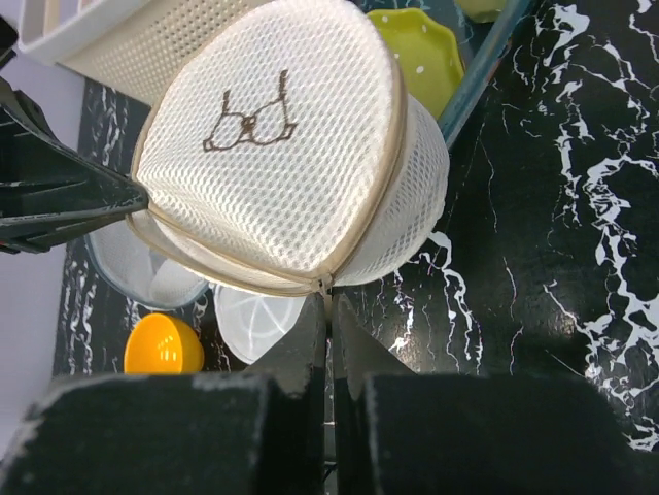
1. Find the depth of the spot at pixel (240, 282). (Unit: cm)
18.1 centimeters
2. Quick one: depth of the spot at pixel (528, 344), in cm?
32.5 centimeters
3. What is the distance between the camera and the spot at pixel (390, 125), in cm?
16.0 centimeters
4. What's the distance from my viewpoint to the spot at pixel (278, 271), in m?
0.167 meters
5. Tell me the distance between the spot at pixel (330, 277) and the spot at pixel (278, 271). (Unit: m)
0.023 meters
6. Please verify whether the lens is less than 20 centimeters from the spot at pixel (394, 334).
nope
